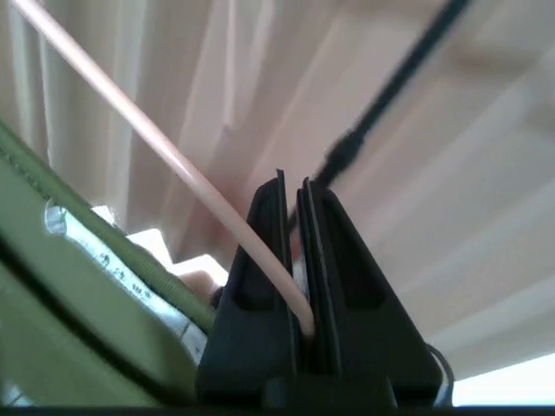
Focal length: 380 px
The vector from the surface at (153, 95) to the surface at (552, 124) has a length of 681 mm.
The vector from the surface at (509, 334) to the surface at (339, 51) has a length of 781 mm.
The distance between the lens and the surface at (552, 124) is 573 mm.
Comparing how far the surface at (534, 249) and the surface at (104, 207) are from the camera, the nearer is the surface at (534, 249).
